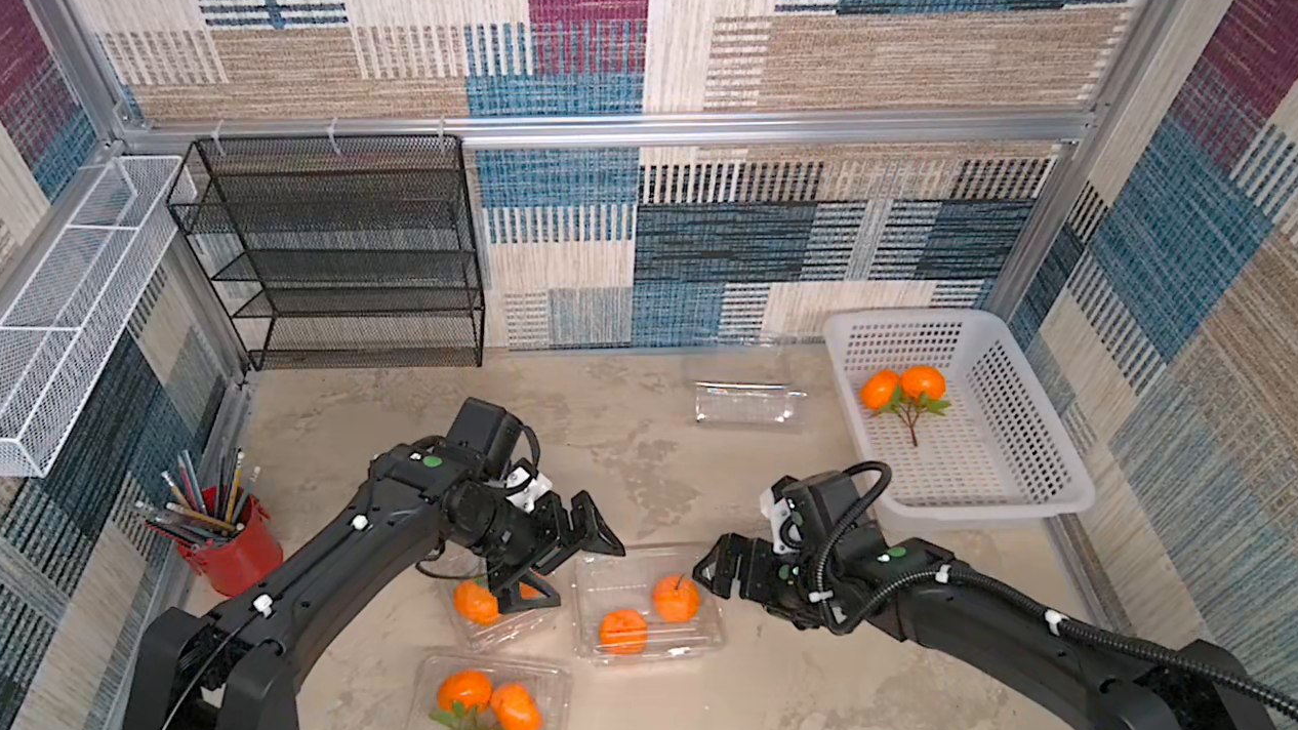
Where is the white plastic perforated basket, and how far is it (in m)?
(955, 417), 1.139 m
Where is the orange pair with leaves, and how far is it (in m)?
(909, 391), 1.118 m
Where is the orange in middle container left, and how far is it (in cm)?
(624, 631), 89.4 cm
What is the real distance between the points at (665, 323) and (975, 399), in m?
0.472
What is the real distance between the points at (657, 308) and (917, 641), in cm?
71.3
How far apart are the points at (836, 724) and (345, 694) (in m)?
0.556
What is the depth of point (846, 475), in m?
0.711
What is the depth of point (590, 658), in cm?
86.3
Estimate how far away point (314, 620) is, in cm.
49.2
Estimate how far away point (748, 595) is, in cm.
78.5
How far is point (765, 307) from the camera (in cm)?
122.4
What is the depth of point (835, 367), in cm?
107.1
